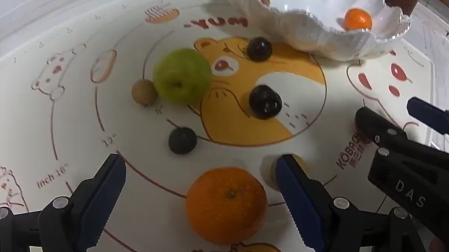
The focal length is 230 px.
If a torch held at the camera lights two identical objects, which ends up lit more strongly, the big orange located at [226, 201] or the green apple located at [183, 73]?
the big orange
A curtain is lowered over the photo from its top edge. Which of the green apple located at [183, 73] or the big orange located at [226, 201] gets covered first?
the green apple
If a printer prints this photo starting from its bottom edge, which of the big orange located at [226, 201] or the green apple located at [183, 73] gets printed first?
the big orange
